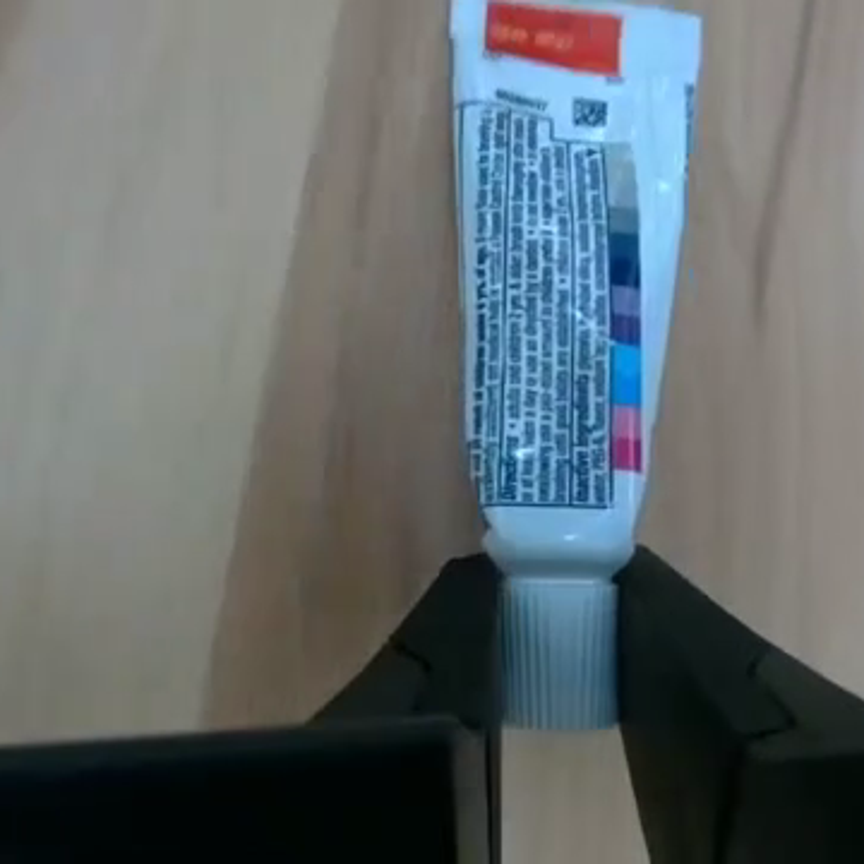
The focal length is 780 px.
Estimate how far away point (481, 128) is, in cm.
10.4
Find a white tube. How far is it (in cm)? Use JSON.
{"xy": [577, 70], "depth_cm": 10.7}
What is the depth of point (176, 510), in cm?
10.1
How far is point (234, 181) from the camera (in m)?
0.10
